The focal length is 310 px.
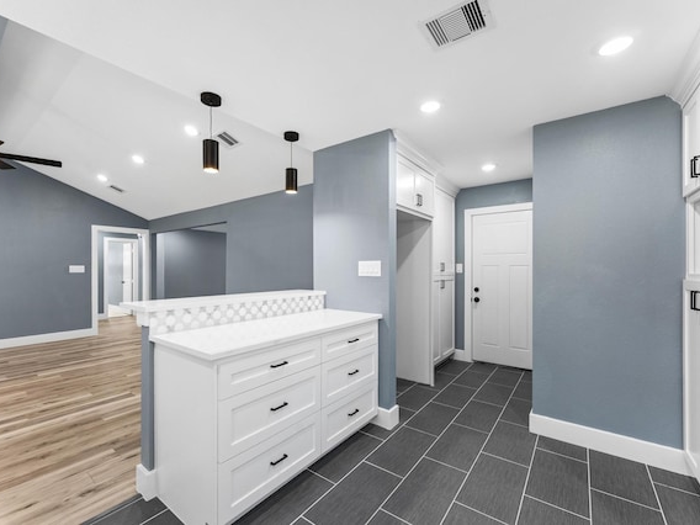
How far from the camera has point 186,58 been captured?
176cm

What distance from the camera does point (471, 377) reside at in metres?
3.84

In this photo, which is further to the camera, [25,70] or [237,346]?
[25,70]

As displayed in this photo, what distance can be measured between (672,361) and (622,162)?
1394 millimetres

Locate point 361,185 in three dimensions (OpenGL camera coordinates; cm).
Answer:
(10, 69, -280)

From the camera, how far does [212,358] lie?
1.40 m

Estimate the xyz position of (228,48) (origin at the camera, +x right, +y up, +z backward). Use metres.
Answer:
(-0.67, 1.18, -1.70)

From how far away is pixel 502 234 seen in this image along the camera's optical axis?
425 cm

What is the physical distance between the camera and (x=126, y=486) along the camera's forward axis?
6.18ft

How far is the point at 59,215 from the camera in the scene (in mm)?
5579

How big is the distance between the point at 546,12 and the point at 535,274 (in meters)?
1.80

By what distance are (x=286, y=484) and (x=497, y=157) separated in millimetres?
3453

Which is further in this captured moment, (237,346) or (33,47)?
(33,47)

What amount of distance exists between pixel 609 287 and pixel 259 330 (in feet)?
8.19

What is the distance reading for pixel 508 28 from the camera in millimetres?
1593

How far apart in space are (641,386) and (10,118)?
7062 mm

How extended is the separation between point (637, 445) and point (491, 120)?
2.57 metres

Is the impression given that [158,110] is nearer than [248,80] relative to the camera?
No

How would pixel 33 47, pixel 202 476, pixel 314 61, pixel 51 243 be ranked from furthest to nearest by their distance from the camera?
pixel 51 243, pixel 33 47, pixel 314 61, pixel 202 476

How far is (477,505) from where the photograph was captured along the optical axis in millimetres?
1779

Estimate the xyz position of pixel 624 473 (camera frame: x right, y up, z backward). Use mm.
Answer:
(1774, -1374, -2092)

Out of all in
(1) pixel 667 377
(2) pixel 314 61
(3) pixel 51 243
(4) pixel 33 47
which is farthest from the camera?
(3) pixel 51 243

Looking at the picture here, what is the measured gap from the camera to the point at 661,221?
219 cm
